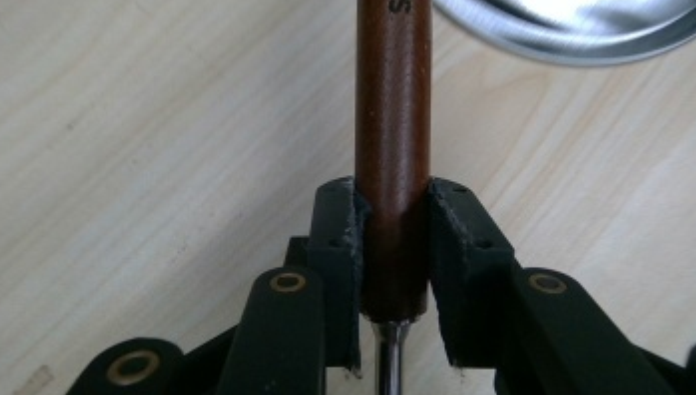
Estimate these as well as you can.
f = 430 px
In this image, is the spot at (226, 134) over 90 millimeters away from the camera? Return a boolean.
true
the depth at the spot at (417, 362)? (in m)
0.135 meters
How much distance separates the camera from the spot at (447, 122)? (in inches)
5.7 inches
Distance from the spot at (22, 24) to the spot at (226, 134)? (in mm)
85 millimeters
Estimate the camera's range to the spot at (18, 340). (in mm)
136 millimeters
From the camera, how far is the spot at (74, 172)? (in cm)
14.4 centimeters
